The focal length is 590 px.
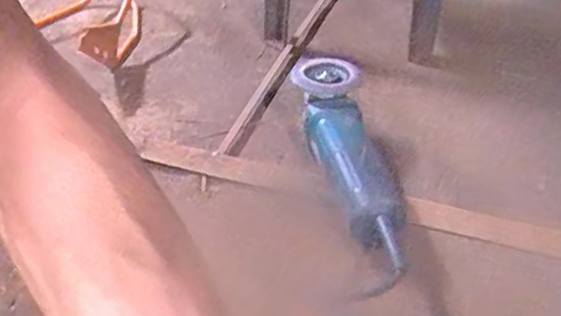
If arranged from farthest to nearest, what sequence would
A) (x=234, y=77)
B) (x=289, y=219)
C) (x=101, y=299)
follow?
(x=234, y=77) > (x=289, y=219) > (x=101, y=299)

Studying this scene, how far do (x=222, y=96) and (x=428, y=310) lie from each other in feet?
1.453

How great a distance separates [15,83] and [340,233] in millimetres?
459

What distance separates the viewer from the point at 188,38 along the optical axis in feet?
3.272

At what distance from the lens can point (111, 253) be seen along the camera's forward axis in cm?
24.1

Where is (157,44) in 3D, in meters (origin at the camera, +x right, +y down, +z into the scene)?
(-0.212, -0.195, 1.028)

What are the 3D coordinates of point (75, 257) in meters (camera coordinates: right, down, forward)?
(-0.084, 0.041, 0.245)

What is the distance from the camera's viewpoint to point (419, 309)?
556 mm

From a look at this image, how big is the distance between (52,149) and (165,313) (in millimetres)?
84

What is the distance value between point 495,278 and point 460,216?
0.087 m

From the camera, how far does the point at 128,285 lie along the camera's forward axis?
0.785 feet

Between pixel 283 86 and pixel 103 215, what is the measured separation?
586 mm

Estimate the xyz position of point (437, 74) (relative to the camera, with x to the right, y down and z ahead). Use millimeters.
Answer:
(247, -131, 934)

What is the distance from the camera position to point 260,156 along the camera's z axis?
735 millimetres

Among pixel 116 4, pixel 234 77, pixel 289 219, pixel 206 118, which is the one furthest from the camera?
pixel 116 4

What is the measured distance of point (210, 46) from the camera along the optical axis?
977 mm

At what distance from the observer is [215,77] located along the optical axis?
906 millimetres

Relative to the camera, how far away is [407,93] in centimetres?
86.6

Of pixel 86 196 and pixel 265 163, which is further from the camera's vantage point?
pixel 265 163

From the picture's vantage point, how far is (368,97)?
85.1cm

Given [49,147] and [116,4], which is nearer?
[49,147]

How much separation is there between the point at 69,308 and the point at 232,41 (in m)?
0.776

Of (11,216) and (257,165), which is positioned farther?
(257,165)
